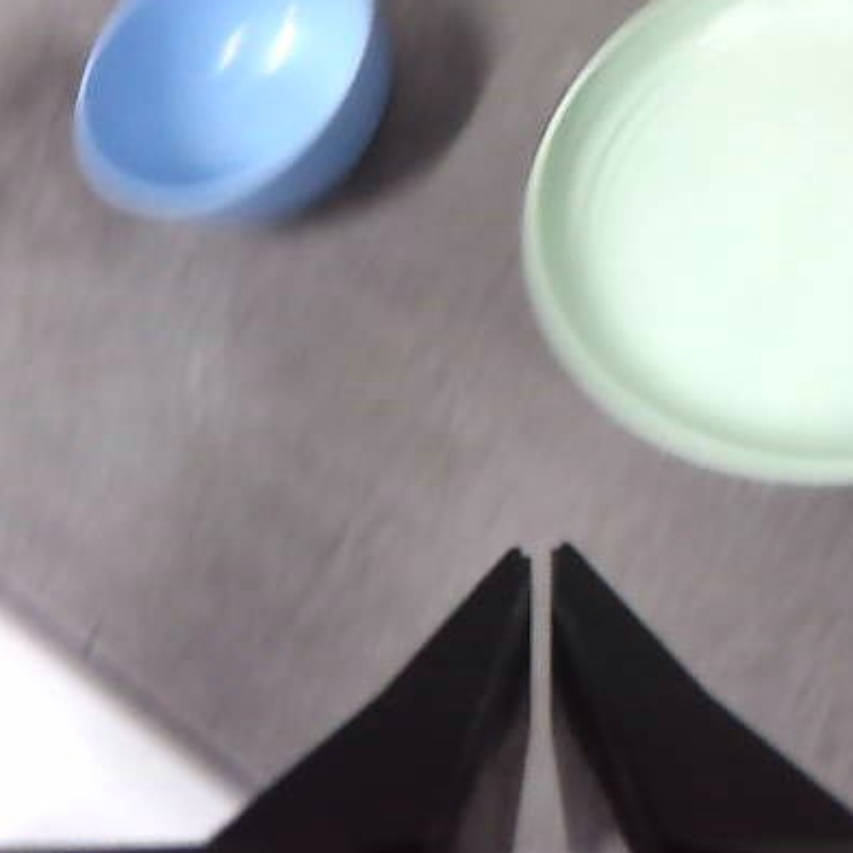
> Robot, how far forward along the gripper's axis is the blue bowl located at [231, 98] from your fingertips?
0.351 meters
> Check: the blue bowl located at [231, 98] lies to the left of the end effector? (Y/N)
Y
